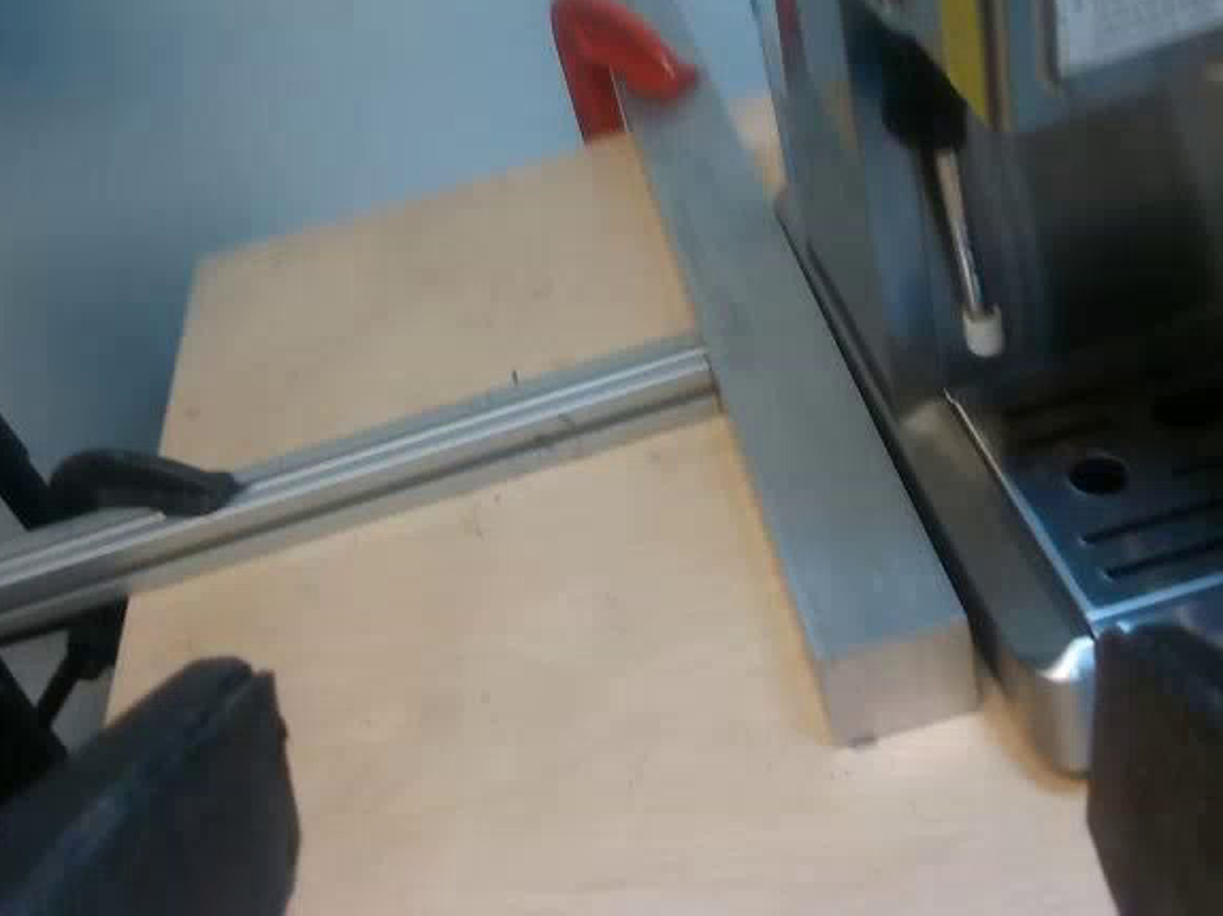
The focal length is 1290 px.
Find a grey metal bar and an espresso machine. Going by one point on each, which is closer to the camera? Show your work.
Grey metal bar: at (60, 569), depth: about 57.4 cm
Espresso machine: at (1045, 96), depth: about 27.8 cm
Compare the depths: 27.8 < 57.4
Closer to the camera: espresso machine
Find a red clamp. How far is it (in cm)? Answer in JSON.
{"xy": [606, 41], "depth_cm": 72.5}
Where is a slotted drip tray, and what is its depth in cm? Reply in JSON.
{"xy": [1164, 484], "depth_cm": 41.9}
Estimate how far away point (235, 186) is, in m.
0.918
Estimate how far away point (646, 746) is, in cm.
45.8
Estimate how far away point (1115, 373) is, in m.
0.461
